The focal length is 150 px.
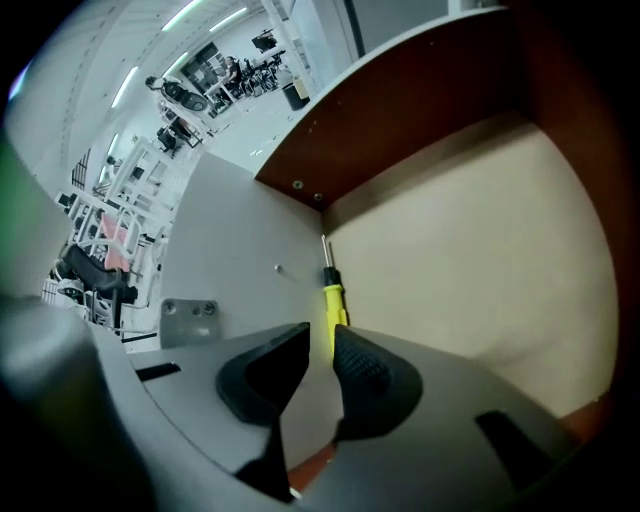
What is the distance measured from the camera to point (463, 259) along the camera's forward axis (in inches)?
4.04

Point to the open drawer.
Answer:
(470, 250)

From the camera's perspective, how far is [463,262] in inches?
4.02
